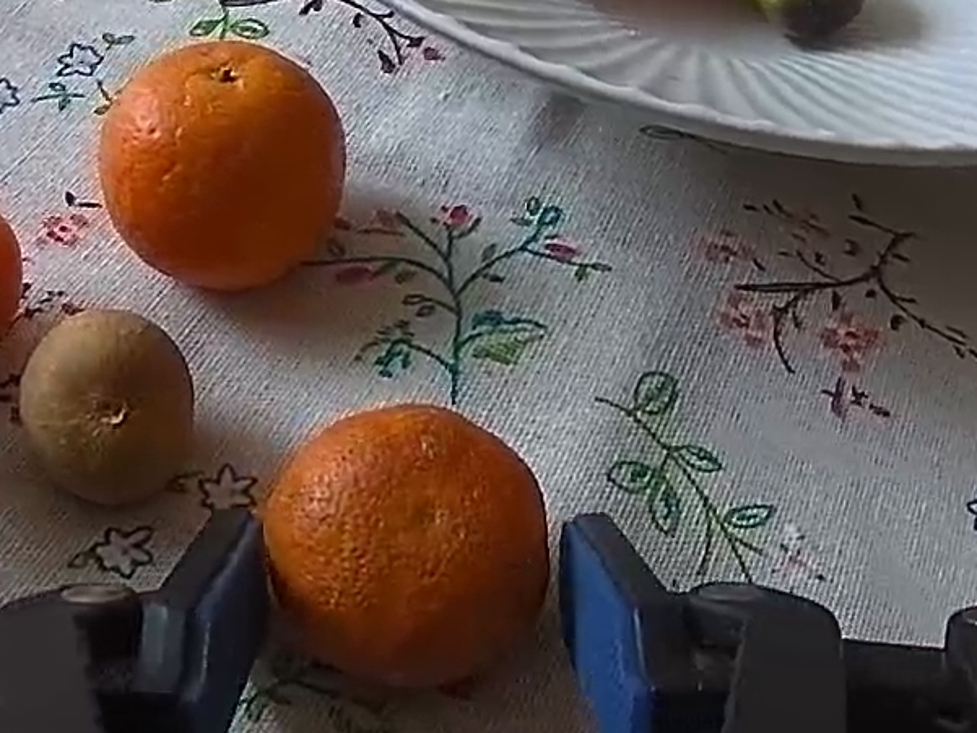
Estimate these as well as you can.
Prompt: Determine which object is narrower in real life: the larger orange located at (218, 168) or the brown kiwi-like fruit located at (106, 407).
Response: The brown kiwi-like fruit

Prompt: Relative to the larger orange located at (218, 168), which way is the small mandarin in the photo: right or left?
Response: Right

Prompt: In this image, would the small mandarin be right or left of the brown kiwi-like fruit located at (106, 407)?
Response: Right

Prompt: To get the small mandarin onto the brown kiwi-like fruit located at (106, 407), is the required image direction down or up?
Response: Up

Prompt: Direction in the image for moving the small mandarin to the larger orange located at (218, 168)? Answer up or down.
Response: Up

